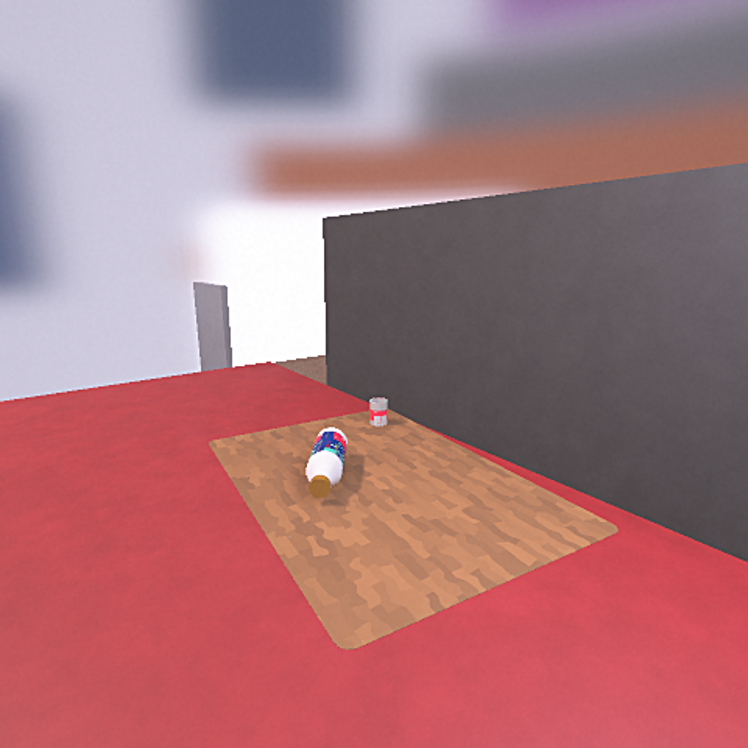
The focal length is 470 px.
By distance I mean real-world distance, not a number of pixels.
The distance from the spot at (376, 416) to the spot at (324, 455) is 28.0 cm.
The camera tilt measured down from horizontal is 15 deg.
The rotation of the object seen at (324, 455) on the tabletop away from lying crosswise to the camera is 89 deg.
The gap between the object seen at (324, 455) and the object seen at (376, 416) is 16.0 cm.
